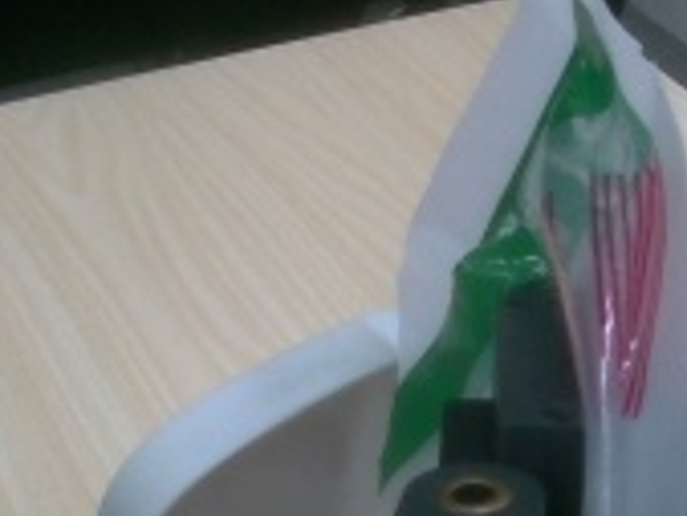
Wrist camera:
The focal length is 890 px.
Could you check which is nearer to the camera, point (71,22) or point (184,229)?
point (184,229)
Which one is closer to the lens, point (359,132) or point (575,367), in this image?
point (575,367)
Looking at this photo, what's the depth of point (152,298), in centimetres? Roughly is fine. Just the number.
39
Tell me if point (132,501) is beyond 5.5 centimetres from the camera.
yes
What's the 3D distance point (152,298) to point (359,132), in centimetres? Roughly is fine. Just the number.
15
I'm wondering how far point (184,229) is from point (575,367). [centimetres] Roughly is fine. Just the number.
35
